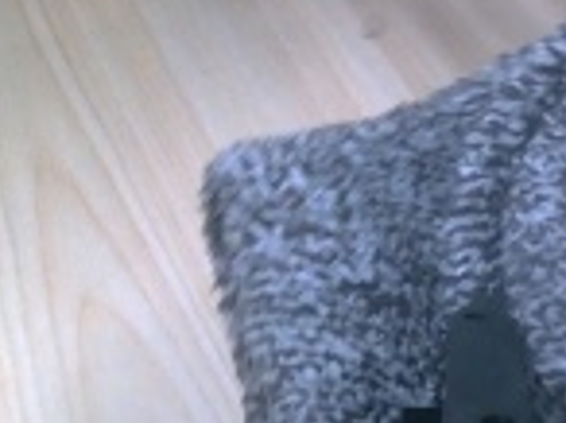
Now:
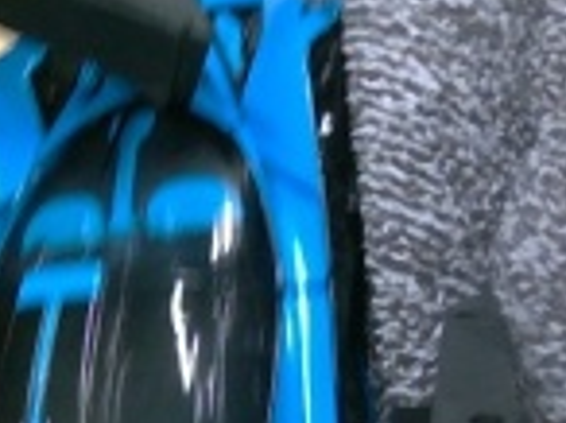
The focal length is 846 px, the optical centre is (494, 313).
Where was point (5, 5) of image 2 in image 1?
moved
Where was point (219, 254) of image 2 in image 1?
out of view
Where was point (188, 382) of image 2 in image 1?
out of view
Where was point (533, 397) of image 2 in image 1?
moved
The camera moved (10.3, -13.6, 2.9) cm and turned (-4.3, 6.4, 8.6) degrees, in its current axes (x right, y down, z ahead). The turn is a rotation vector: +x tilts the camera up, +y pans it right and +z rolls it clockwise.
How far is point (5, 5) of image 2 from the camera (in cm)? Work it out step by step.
Match in image 1: it moved, so can't triangulate
Depth: about 10.3 cm
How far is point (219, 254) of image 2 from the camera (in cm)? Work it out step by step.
Match in image 1: out of view, so can't triangulate
Depth: about 10.7 cm
